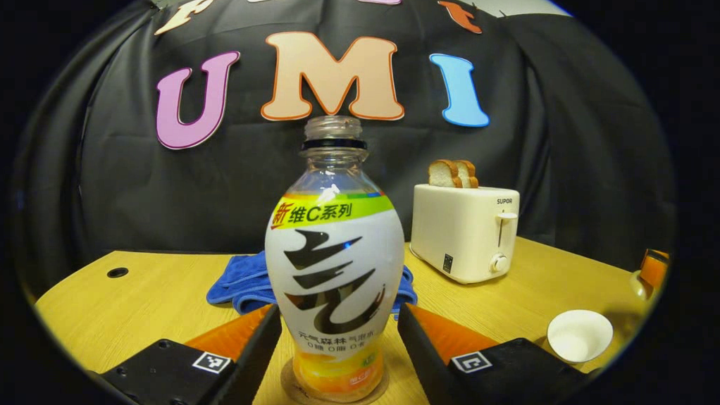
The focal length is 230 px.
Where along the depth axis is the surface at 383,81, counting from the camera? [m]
That's 0.568 m.
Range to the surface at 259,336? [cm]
The surface at 259,336 sits about 9.1 cm away.
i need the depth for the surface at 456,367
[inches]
Roughly 2.4 in from the viewpoint.
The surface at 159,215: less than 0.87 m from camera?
Yes.
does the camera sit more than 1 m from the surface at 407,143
No.
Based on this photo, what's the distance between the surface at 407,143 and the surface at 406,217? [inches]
Estimated: 9.6 in.
